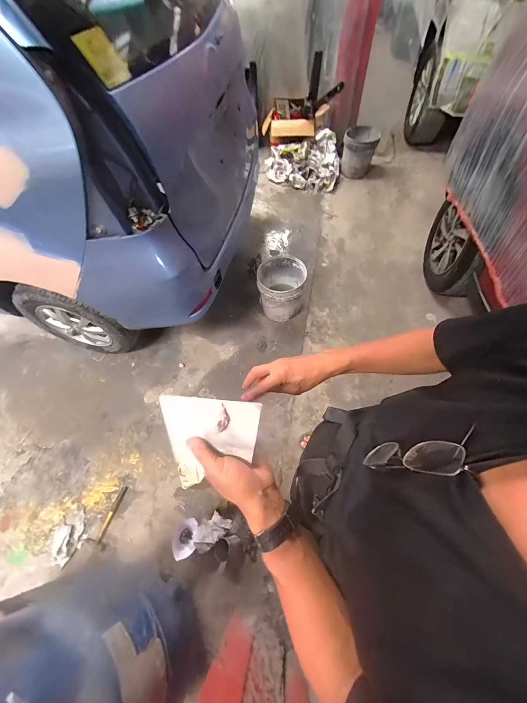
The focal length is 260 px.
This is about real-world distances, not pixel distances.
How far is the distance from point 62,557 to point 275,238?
93.44 inches

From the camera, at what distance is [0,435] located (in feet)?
5.084

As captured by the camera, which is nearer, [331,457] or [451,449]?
[451,449]

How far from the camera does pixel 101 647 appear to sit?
0.568m

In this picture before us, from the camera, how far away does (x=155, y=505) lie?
127.2 cm

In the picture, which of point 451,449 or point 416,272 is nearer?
point 451,449

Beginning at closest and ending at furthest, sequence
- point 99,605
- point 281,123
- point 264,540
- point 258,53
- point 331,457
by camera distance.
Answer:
point 264,540 < point 331,457 < point 99,605 < point 258,53 < point 281,123

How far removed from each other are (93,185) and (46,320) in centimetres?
101.7

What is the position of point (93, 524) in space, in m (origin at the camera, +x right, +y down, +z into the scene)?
(-0.865, 0.877, 1.315)

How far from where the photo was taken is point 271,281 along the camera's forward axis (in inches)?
70.76

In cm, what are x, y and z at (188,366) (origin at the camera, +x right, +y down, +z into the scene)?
(-48.3, 9.4, 165.8)

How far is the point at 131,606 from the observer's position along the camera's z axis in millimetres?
739

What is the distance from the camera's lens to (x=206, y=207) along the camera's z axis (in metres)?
1.222

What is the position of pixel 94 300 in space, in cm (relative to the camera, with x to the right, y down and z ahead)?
(-73.0, -22.1, 111.9)

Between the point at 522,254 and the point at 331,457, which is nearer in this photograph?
the point at 331,457

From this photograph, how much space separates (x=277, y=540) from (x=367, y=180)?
9.370 feet

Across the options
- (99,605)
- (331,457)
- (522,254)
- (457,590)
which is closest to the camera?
(457,590)

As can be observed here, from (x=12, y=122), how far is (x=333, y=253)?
6.226 ft

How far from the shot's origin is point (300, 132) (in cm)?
221.9

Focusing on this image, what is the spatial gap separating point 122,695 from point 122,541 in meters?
0.885

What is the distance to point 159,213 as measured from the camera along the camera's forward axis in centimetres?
91.3

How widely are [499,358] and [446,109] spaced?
2501 millimetres

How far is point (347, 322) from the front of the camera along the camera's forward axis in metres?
1.821
